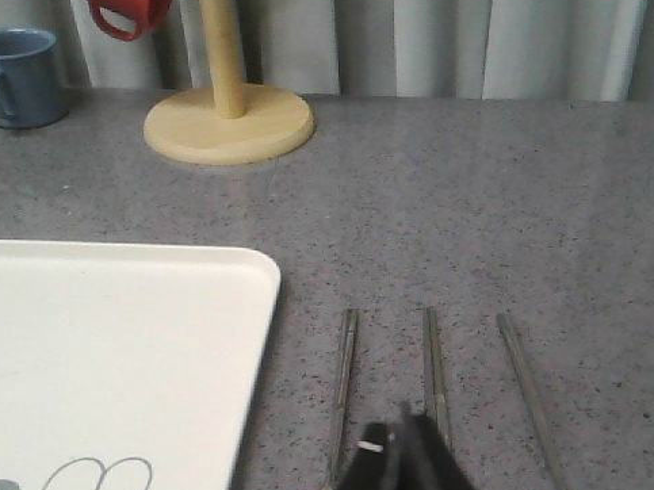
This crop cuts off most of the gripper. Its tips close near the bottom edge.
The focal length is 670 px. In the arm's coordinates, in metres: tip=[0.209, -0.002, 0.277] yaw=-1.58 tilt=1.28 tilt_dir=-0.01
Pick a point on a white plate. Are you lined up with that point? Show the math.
White plate: pixel (110, 358)
Going straight down, the gripper lands: below the picture
Gap right in the picture ~ -0.163 m
Gap up in the picture ~ 0.202 m
Picture right, in the arm's axes = (cos(yaw), sin(yaw)) = (cos(-1.58), sin(-1.58)) = (-0.009, -1.000)
Picture up, in the arm's axes = (-sin(yaw), cos(yaw)) = (1.000, -0.009)
Move = gap right * picture right + gap up * picture up = -0.163 * (-0.009, -1.000) + 0.202 * (1.000, -0.009) = (0.203, 0.161) m
Target = tip + move = (0.209, -0.002) + (0.203, 0.161) = (0.412, 0.159) m
Distance to move = sqrt(0.203**2 + 0.161**2) = 0.259 m
Lined up (within 0.02 m)? 0.259 >= 0.02, so no
